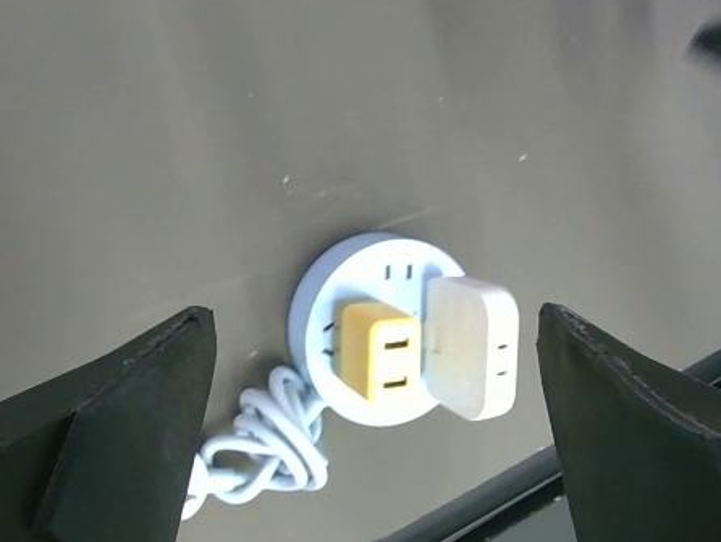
<question>Reading this photo left to right like a line of text, which comes first, the round pale-blue socket or the white plug at (472, 347)?</question>
<answer>the round pale-blue socket</answer>
<question>If the white plug at (472, 347) and the round pale-blue socket swapped places, on which side of the round pale-blue socket would the white plug at (472, 347) then be in the image, left or right?</question>
<answer>left</answer>
